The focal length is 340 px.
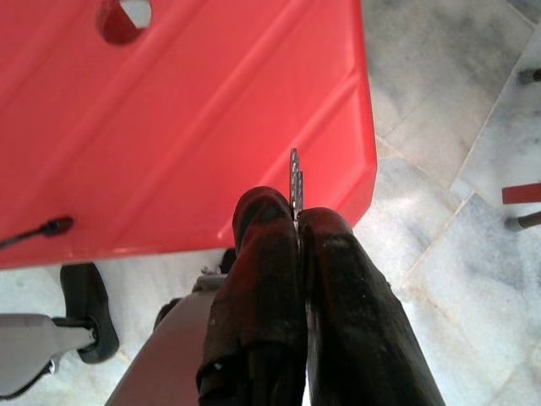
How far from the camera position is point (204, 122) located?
0.186m

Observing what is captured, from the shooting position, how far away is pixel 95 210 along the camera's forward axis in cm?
18.7

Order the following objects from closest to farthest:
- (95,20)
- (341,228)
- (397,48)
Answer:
(341,228) < (95,20) < (397,48)

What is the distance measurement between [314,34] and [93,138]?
13.3cm

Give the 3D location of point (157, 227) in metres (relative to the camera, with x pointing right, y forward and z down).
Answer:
(-0.062, 0.187, 0.015)

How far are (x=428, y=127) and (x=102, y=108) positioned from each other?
580 millimetres

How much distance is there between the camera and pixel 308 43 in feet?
0.612

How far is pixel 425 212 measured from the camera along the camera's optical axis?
0.623 metres

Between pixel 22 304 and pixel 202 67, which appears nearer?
pixel 202 67

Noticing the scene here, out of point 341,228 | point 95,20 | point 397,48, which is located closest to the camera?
point 341,228

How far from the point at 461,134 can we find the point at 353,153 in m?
0.536

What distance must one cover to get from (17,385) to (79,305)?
0.615ft

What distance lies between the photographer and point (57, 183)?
187 millimetres

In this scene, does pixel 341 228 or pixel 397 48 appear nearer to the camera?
pixel 341 228

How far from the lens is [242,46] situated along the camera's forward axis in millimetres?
186

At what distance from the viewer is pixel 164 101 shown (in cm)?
18.6

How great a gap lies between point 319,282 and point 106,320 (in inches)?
26.10

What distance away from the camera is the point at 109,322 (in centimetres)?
62.2

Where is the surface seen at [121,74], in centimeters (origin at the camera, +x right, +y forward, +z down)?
(-8.1, 18.6, -6.8)

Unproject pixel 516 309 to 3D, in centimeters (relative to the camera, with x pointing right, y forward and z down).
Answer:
(44.8, 62.5, 20.1)

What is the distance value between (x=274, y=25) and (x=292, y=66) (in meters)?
0.024

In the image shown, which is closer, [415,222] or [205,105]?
[205,105]

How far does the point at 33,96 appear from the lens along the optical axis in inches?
7.34
